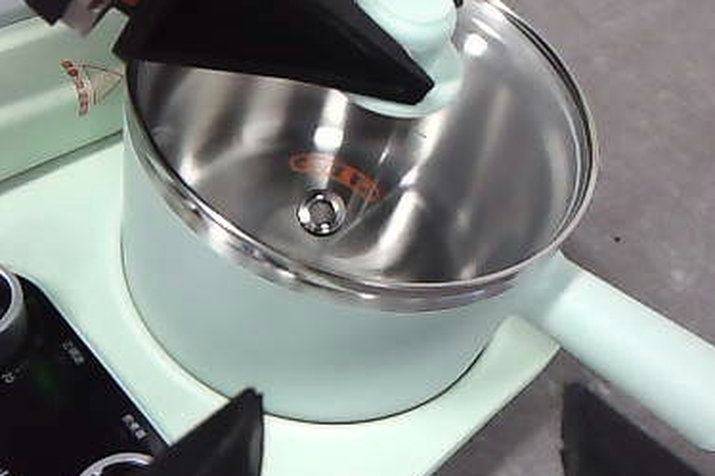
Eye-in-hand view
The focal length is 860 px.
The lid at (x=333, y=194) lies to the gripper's left.
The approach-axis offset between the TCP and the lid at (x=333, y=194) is 21 cm.
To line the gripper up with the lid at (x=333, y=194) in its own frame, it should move 3 cm left and 4 cm down.
